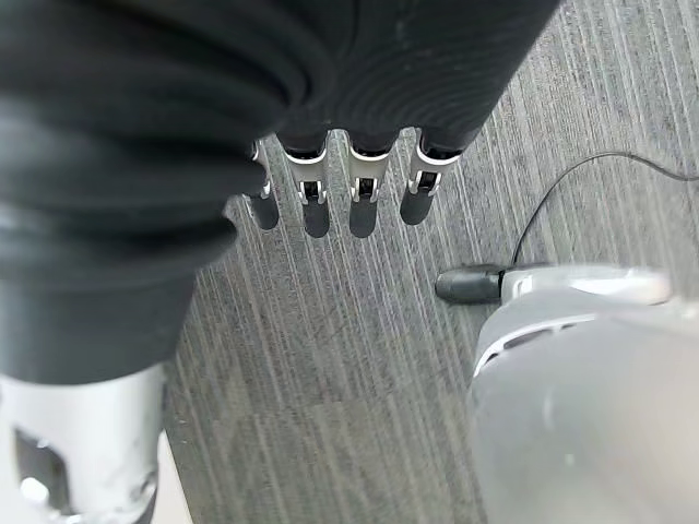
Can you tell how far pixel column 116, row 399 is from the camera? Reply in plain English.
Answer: Measured from the camera, pixel column 116, row 399 is 2.6 in away.
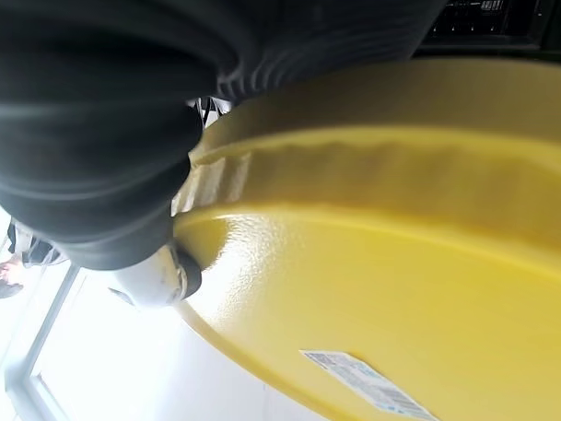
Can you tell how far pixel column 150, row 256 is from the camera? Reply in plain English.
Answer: Measured from the camera, pixel column 150, row 256 is 2.9 in away.
